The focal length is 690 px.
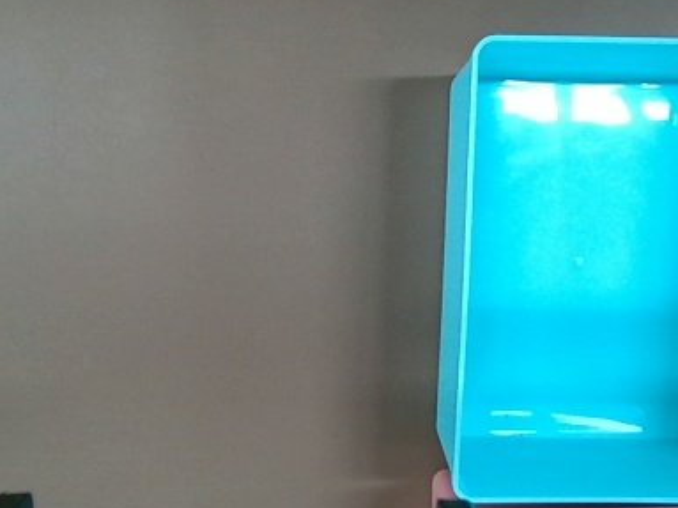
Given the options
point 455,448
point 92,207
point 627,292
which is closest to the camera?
point 455,448

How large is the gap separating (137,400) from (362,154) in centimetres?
27.5

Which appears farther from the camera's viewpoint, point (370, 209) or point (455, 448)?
point (370, 209)

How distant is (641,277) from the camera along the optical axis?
582 millimetres

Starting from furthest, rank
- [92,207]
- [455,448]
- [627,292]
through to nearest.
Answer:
[627,292] > [92,207] > [455,448]

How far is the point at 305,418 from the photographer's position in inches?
22.53

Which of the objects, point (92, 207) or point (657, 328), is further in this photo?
point (657, 328)

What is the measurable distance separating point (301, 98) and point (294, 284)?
149mm

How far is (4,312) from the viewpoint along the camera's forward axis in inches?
21.42

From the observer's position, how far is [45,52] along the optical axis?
526 mm

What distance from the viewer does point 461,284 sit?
1.563 ft

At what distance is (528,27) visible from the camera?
553 mm

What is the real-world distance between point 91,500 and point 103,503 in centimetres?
1.1

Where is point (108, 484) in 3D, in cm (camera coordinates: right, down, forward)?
(-19.6, 19.6, 56.5)

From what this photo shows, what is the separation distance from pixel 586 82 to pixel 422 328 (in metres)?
0.24

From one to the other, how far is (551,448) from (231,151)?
355 mm

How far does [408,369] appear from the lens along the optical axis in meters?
0.57

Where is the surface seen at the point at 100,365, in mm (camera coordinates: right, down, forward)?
(-199, 93, 555)

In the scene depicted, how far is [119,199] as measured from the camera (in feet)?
1.78

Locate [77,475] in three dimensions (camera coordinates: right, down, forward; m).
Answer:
(-0.223, 0.188, 0.562)

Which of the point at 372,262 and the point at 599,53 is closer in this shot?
the point at 599,53

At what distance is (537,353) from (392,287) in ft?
0.44

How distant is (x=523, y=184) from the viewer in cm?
56.7
